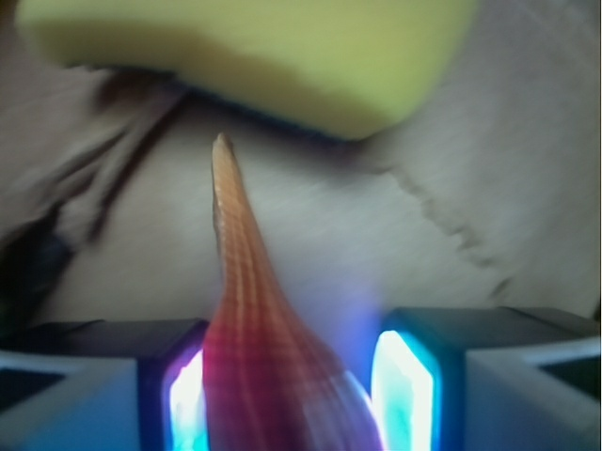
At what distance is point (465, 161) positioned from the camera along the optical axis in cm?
6.6

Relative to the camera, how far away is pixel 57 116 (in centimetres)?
6.6

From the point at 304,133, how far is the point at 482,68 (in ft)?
0.14

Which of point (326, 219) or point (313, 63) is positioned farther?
point (326, 219)

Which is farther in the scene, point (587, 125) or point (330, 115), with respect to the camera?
point (587, 125)

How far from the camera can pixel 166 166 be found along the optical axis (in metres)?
0.07

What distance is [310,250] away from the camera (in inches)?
2.56

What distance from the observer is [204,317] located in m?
0.07

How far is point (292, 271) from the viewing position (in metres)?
0.07

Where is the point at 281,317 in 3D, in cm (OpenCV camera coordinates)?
(-0.1, 1.7, 6.2)

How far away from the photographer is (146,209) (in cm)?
6.5

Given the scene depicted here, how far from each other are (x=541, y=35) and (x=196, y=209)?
0.305ft

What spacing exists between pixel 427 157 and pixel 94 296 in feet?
0.26

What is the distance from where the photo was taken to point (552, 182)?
0.215 feet

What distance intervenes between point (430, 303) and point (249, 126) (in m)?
0.05

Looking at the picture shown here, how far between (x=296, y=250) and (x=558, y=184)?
0.202ft

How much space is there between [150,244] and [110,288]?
0.01m

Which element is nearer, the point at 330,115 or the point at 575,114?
the point at 330,115

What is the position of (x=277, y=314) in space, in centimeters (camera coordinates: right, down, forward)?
(-0.2, 1.7, 6.2)

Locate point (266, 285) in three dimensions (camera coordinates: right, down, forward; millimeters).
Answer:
(-4, 11, 63)

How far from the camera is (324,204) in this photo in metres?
0.07
